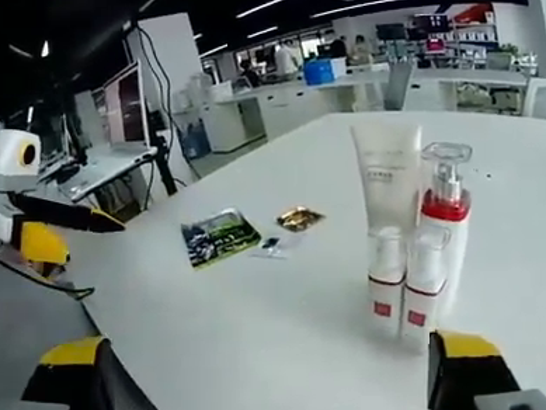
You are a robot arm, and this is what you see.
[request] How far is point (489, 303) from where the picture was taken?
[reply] That's 0.231 m.
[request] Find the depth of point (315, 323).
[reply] About 0.285 m.
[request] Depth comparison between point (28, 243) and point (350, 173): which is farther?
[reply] Point (350, 173), by depth.
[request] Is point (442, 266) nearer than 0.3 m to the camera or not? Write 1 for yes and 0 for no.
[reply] 1
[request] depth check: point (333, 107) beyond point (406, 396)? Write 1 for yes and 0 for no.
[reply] 1
